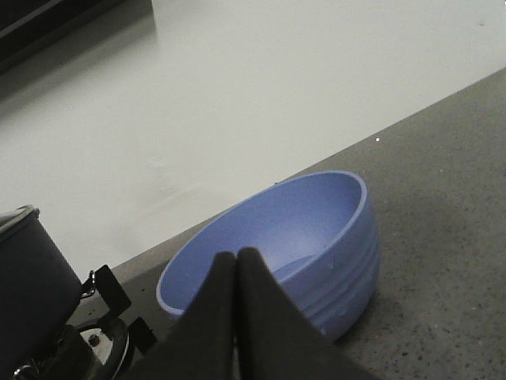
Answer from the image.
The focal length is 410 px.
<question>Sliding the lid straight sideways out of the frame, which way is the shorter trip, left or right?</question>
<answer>left</answer>
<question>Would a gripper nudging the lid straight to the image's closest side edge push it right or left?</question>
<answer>left</answer>
